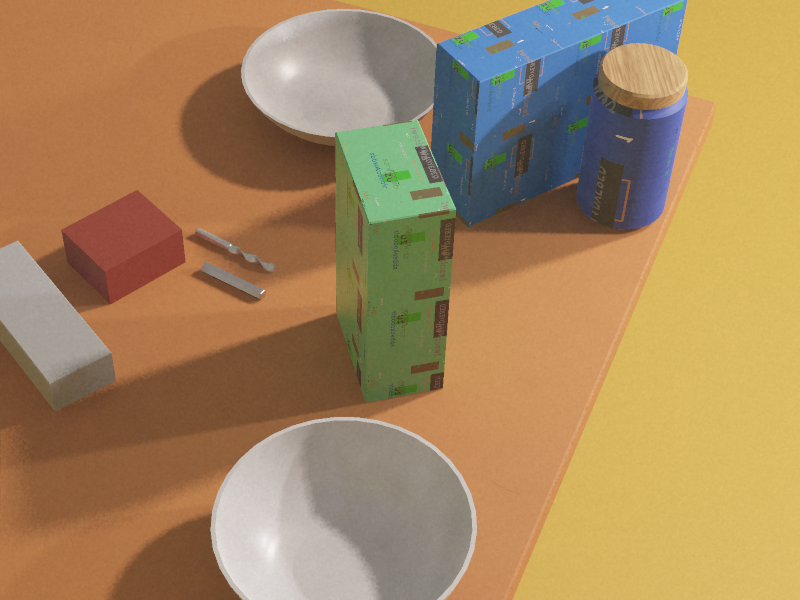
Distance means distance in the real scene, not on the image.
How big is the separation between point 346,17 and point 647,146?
343 mm

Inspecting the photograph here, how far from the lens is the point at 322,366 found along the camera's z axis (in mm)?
1121

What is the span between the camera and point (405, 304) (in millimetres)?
1030

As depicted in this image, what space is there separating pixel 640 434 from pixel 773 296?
346 millimetres

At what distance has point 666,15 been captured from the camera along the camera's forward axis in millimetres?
1200

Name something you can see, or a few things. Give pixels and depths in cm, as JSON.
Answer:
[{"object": "block", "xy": [123, 246], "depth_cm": 115.2}]

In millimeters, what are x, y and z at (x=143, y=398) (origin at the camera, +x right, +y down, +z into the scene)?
(-189, 73, 1095)

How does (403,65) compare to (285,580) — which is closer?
(285,580)

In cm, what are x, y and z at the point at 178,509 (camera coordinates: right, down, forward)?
(-15.3, 14.5, 102.8)

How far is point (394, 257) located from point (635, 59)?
11.64 inches

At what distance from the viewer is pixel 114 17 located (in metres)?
1.416

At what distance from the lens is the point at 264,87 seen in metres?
1.315

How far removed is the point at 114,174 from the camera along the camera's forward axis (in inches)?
49.72

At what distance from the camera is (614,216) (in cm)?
121.6

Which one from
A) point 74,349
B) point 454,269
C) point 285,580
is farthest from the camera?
point 454,269

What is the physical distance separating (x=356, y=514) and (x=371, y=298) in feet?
0.489

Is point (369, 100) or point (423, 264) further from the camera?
point (369, 100)

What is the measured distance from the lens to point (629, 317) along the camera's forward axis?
3.909 ft
